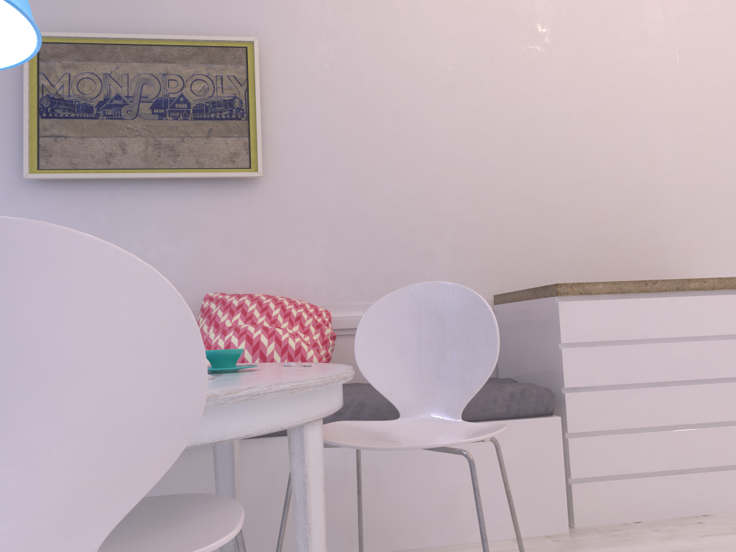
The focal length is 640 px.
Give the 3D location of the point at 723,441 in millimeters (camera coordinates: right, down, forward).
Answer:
(1281, 597, 2297)

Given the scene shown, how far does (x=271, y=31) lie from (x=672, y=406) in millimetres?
2287

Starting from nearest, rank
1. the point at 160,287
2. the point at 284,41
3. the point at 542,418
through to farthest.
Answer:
1. the point at 160,287
2. the point at 542,418
3. the point at 284,41

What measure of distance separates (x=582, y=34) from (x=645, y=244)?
1.08 meters

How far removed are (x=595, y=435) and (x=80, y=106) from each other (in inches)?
95.2

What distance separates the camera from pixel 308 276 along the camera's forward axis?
2826mm

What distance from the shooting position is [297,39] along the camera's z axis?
2.92 m

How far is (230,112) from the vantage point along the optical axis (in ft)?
9.11

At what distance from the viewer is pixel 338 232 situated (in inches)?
113

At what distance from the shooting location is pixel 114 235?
2716 millimetres

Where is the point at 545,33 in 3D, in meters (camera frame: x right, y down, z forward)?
(0.87, -1.18, 3.11)

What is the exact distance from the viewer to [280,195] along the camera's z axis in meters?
2.84

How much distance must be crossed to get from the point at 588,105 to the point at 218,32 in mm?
1782

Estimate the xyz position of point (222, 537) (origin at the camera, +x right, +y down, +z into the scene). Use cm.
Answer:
(-19, 33, 81)

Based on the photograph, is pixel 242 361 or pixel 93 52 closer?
pixel 242 361

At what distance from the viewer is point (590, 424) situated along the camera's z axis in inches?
87.6

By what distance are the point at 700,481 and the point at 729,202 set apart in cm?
155

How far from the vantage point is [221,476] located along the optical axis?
1772mm

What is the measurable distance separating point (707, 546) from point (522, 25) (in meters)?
2.36

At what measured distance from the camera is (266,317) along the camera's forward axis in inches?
96.3

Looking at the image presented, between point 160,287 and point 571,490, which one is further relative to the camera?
point 571,490

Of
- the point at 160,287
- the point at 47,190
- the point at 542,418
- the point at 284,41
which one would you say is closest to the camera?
the point at 160,287
